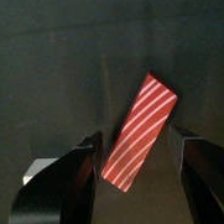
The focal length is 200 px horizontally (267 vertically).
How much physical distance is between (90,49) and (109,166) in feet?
0.21

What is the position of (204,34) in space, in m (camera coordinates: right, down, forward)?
(0.059, -0.037, 0.120)

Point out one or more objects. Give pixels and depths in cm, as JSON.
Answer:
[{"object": "salmon", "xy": [140, 131], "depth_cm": 13.7}]

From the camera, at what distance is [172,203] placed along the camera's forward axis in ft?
0.53

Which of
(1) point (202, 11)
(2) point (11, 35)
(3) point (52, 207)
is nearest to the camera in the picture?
(3) point (52, 207)

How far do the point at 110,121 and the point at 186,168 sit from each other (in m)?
0.06

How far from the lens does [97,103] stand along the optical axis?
146 mm

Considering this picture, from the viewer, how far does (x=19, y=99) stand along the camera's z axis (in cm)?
15.6

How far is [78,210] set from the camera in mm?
111

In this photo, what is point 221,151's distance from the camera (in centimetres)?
9.4

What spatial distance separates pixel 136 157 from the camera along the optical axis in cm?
14.2

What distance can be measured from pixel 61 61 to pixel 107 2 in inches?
1.76

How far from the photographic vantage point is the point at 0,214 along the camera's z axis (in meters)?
0.20

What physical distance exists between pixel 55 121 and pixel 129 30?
7.8 centimetres

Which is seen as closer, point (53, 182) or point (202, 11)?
point (53, 182)

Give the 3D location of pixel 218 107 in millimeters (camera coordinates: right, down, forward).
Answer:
(75, -3, 132)

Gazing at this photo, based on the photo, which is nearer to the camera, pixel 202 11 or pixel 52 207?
pixel 52 207

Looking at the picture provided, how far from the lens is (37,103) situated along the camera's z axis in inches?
6.09
